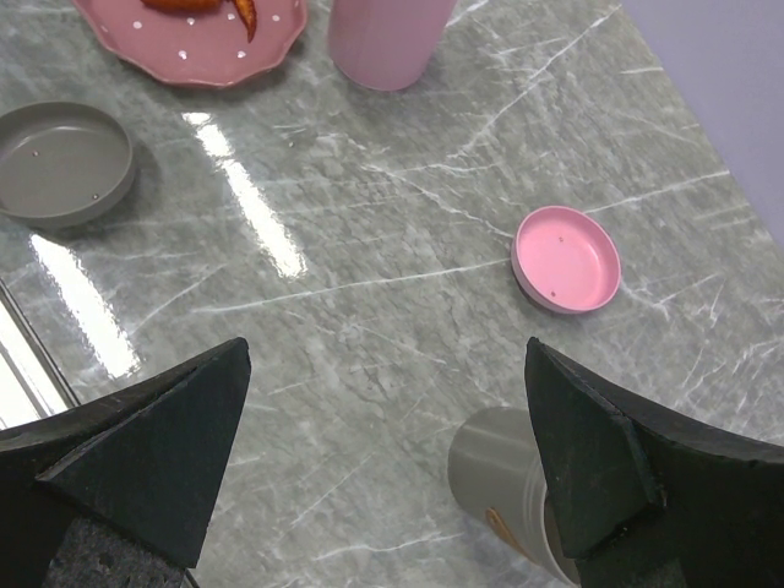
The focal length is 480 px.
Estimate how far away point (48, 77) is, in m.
0.400
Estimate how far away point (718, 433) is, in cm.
8.0
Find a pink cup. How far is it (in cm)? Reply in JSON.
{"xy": [382, 39], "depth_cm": 40.8}
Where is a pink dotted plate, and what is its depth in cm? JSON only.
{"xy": [202, 49], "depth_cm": 42.8}
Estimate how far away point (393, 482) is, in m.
0.417
